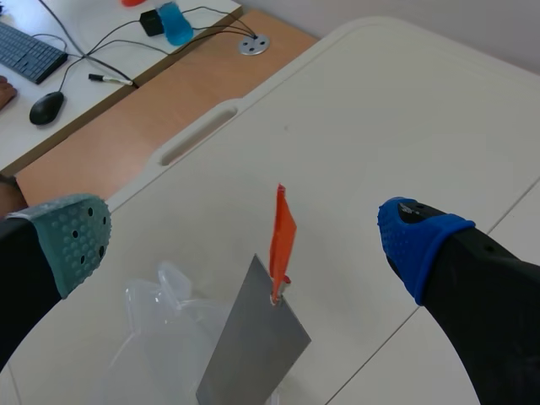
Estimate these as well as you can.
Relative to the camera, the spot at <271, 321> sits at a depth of 13.9 centimetres.
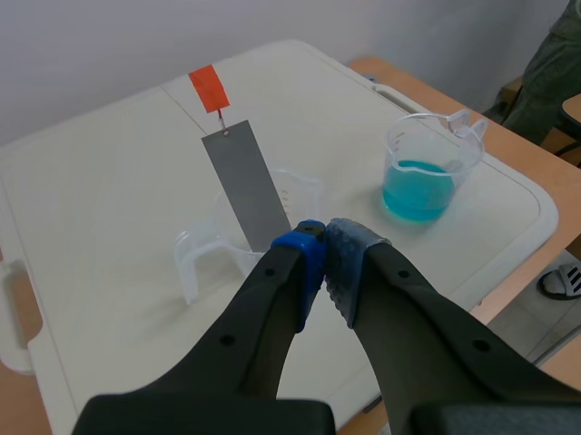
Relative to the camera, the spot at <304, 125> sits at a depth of 50.4 centimetres.
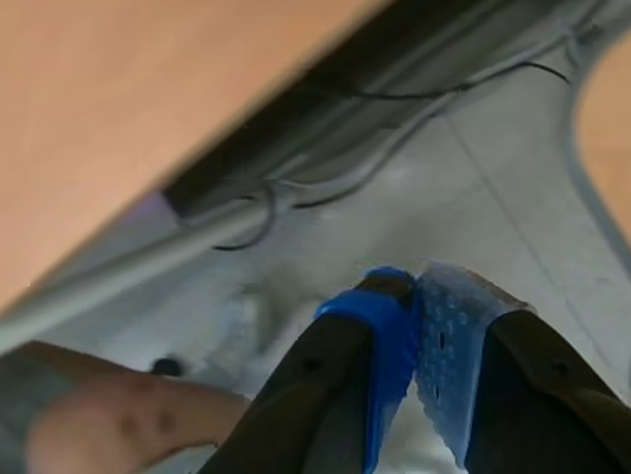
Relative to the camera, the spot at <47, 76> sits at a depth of 43.4 centimetres.
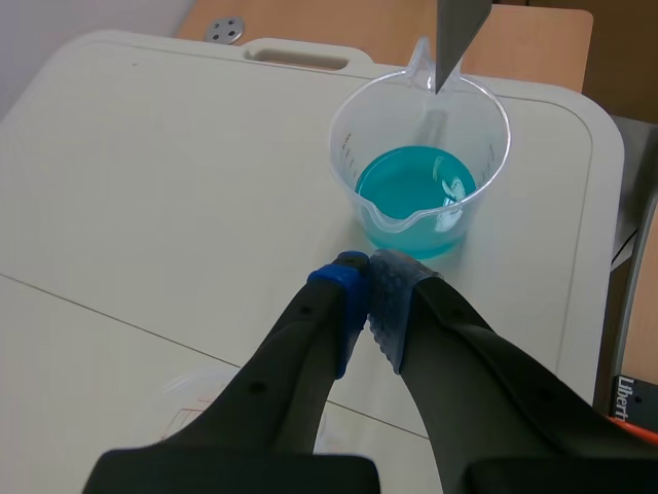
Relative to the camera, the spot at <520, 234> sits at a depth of 26.5 centimetres.
